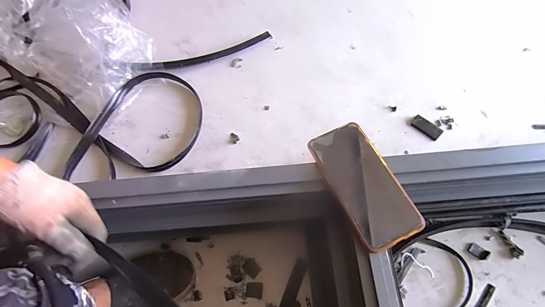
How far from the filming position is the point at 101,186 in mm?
384

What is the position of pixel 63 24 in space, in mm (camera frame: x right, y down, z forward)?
(-569, -350, 780)

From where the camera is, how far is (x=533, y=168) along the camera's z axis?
1.228 ft

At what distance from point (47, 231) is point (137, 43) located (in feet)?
1.809

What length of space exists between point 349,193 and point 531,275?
0.450 m

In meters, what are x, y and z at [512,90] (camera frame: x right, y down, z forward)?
(0.589, -0.155, 0.705)

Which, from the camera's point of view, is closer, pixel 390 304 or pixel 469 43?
pixel 390 304

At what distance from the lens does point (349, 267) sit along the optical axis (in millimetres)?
398

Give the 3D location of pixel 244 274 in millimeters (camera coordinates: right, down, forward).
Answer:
(-53, 229, 542)

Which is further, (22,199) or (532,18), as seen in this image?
(532,18)

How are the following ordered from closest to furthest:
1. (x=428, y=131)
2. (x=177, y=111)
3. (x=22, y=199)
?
1. (x=22, y=199)
2. (x=428, y=131)
3. (x=177, y=111)

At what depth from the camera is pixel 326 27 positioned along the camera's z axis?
792mm

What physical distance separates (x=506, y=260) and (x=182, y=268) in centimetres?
60.5

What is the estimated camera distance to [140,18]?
0.840 metres

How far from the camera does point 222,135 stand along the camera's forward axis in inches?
26.26

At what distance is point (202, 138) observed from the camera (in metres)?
0.670

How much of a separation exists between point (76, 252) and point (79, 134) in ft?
1.548

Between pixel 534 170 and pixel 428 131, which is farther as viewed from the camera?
pixel 428 131

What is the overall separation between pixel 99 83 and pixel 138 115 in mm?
114

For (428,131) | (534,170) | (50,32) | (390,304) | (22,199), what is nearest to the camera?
(22,199)

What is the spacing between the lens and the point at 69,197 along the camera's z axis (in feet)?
1.007

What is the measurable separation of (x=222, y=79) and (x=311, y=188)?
18.34 inches

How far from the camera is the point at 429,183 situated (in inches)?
15.00
